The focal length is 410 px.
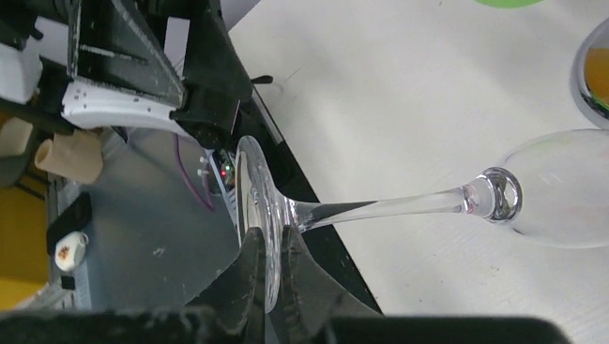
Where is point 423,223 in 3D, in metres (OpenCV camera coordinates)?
(0.129, 0.056, 0.447)

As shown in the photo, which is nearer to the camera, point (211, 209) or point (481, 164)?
point (481, 164)

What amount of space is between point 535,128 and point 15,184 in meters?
2.389

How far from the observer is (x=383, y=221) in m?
0.473

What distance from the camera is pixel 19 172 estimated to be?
6.493 ft

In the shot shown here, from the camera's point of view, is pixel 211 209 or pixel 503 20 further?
pixel 211 209

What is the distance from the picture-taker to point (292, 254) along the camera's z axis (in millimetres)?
112

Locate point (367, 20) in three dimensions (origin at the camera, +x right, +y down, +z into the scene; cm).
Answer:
(9.0, -22.0, 60.0)

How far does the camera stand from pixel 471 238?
1.376ft

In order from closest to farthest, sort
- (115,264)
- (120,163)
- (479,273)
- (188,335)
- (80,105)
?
(188,335) → (479,273) → (80,105) → (115,264) → (120,163)

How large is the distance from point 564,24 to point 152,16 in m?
0.422

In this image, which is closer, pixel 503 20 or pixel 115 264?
pixel 503 20

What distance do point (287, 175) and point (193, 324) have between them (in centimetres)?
53.4

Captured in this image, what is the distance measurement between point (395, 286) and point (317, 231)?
122 mm

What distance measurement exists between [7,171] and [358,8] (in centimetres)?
208.6

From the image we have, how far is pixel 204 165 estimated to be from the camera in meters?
0.669

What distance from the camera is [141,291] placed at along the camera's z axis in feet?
2.094

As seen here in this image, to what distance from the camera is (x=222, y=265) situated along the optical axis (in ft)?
1.873

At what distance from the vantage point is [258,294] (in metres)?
0.086

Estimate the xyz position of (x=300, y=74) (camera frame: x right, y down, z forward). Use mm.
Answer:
(-7, -150, 631)

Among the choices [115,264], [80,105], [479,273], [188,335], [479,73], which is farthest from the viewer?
[115,264]

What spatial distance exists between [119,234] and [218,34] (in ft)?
1.673

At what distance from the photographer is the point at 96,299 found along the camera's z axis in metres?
0.690
